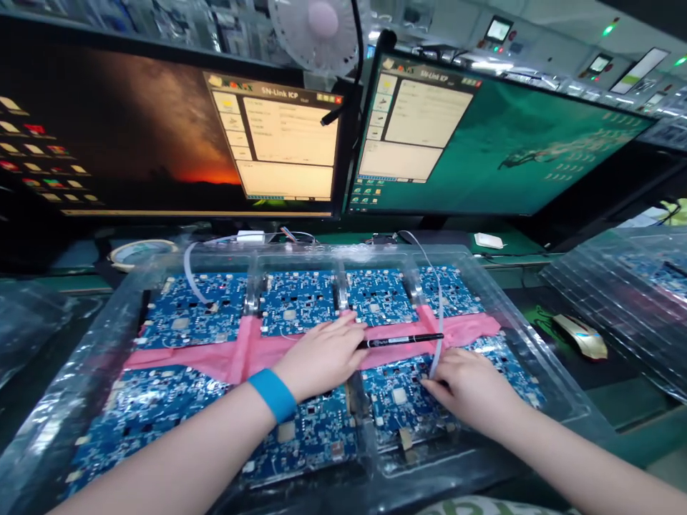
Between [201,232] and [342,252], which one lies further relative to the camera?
[201,232]

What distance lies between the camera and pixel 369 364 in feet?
0.968

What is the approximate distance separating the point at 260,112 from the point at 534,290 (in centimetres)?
70.3

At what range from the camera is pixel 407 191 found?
17.85 inches

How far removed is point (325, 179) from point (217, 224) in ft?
0.868

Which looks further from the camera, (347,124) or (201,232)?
(201,232)

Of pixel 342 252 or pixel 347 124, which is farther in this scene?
pixel 342 252

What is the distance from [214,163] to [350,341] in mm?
380

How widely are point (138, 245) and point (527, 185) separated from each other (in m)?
0.838

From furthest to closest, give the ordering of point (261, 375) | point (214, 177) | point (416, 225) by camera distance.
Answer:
point (416, 225) > point (214, 177) > point (261, 375)

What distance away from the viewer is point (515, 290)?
0.498 meters

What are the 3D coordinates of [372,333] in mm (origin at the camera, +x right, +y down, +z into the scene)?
(45, 150, 337)

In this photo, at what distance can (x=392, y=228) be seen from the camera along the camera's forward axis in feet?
2.030

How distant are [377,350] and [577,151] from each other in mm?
610

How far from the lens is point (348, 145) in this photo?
35.2cm

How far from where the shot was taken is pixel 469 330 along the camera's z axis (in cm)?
34.5

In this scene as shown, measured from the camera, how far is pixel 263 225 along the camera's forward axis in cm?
56.1

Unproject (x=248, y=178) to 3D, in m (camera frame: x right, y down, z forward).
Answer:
(-0.149, -0.170, 0.392)

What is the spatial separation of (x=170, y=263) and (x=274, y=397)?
31.9 centimetres

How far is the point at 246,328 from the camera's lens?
1.064 feet

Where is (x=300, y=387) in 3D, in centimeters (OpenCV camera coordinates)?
(-3.9, 16.4, 22.4)

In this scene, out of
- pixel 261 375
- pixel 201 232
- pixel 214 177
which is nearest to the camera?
pixel 261 375

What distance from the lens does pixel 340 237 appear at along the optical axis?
1.956 feet
